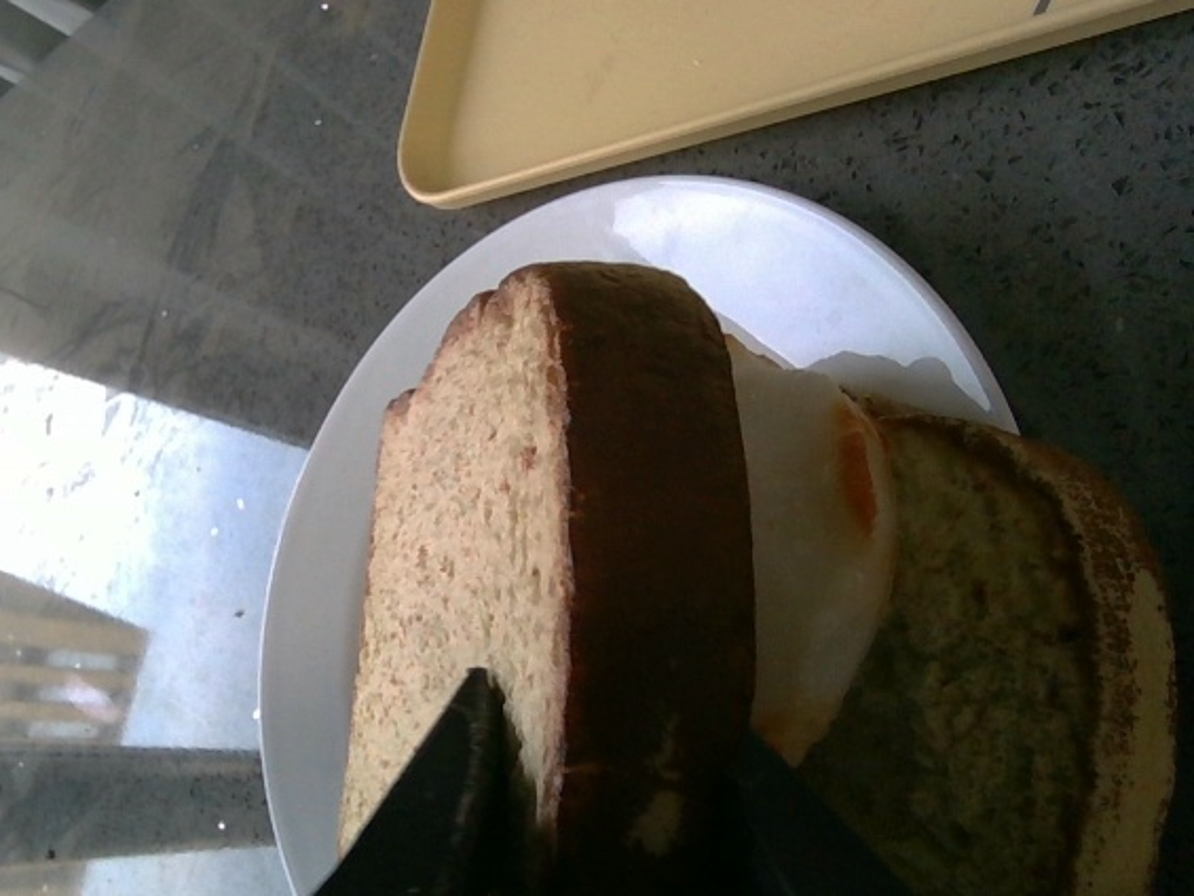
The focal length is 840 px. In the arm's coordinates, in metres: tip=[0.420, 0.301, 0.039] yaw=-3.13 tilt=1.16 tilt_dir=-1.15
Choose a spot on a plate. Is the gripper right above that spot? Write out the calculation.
Plate: at (810, 292)
Going straight down, the gripper lands at: (584, 693)
Offset right in the picture ~ 0.020 m
Offset up in the picture ~ 0.083 m
Picture right, in the arm's axes = (cos(yaw), sin(yaw)) = (cos(-3.13), sin(-3.13)) = (-1.000, -0.012)
Picture up, in the arm's axes = (-sin(yaw), cos(yaw)) = (0.012, -1.000)
Move = offset right * picture right + offset up * picture up = 0.020 * (-1.000, -0.012) + 0.083 * (0.012, -1.000) = (-0.019, -0.083) m
Target = tip + move = (0.420, 0.301) + (-0.019, -0.083) = (0.401, 0.218) m
Length of the move = sqrt((-0.019)**2 + (-0.083)**2) = 0.085 m
Lined up (within 0.02 m)? 0.085 >= 0.02, so no
